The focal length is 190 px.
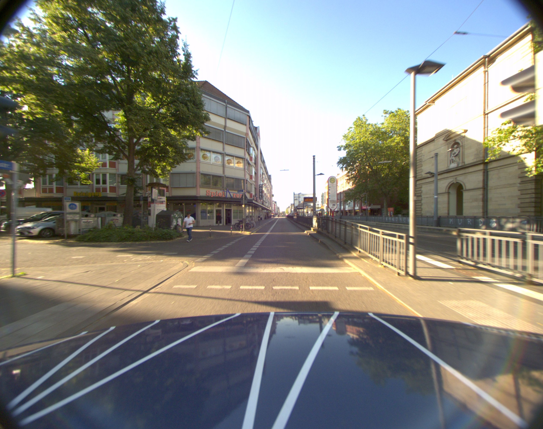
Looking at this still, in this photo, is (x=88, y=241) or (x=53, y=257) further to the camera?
(x=88, y=241)

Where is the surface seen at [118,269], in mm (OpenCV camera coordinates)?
(-4649, 1589, 5743)

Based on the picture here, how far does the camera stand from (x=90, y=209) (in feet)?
76.8

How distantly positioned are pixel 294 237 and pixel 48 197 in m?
30.8

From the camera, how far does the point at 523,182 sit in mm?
15100

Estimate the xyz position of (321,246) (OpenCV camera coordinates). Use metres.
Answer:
(2.40, 1.44, 9.32)

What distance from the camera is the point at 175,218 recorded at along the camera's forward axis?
14.4 metres

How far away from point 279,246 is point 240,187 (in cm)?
1856

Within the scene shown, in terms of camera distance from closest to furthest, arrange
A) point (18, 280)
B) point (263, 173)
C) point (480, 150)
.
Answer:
point (18, 280) < point (480, 150) < point (263, 173)

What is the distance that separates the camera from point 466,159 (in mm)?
19597

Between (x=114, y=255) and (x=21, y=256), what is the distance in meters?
3.22

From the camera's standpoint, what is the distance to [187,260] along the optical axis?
6796 mm

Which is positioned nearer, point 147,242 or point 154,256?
point 154,256

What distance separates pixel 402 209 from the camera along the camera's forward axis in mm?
43246

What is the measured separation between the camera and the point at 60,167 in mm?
15543

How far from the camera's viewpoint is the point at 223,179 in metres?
24.9

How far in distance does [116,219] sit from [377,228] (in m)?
22.1

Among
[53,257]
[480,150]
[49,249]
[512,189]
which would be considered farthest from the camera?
[480,150]

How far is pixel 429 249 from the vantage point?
7832 millimetres

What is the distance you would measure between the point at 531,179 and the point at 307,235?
17.7m

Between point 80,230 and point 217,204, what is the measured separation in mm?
16004

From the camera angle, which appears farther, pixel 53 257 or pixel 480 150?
pixel 480 150

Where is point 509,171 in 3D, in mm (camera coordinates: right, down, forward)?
(19970, -3827, 16096)
